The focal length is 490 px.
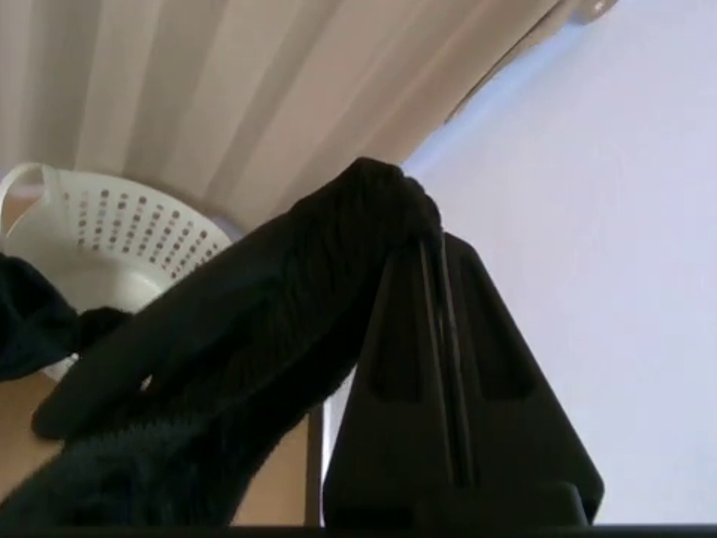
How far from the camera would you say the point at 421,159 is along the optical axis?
1.086 meters

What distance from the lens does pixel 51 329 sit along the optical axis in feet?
2.602

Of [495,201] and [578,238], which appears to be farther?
[495,201]

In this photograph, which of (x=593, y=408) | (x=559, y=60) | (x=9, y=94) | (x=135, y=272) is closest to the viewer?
(x=593, y=408)

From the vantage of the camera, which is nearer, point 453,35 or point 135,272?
point 453,35

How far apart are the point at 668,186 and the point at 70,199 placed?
3.376 feet

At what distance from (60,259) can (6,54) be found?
0.404 metres

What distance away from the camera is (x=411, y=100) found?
0.962m

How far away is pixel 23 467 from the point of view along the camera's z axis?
957mm

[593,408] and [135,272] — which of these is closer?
[593,408]

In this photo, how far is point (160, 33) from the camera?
0.838m

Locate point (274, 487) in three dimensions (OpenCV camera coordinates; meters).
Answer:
(-0.198, 0.521, 1.172)

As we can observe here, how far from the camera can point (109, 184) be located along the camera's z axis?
98.9cm

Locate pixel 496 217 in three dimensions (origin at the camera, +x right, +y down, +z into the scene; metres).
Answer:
(0.253, -0.095, 0.869)

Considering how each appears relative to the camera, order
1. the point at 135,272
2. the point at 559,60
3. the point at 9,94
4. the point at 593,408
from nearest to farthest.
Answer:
the point at 593,408 < the point at 559,60 < the point at 9,94 < the point at 135,272

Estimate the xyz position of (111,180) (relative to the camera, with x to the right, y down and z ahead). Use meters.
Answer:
(-0.475, -0.172, 0.972)

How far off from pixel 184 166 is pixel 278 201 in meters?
0.247

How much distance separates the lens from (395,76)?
35.77 inches

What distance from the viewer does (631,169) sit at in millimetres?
659

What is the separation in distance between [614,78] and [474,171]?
0.990 ft

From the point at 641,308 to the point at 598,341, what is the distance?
7.5cm

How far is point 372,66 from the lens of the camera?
882mm

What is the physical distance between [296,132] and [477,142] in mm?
385
